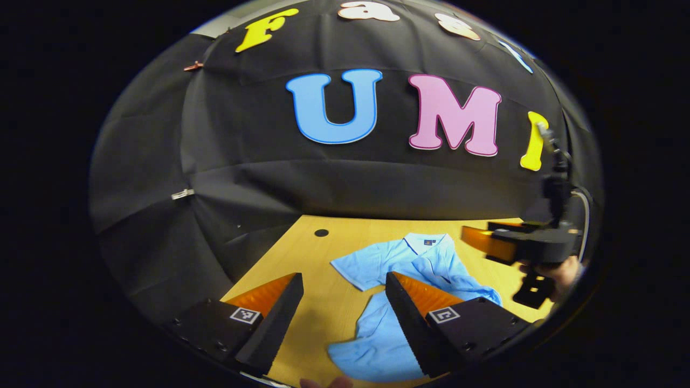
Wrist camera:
Q1. does the camera sit more than 60 cm from the spot at <373, 268>
Return a boolean.
A1. false

Q2. Estimate depth: the spot at <415, 192>. Measure in cm.
A2. 56.7

Q3. Which sits in front relative to the camera, the spot at <296, 159> or the spot at <399, 120>?
A3. spot at <399, 120>

Q4. Quick one: depth of the spot at <383, 178>, in cm?
A4. 55.9

Q5. distance camera the spot at <459, 92>
Measure in cm.
A5. 36.2

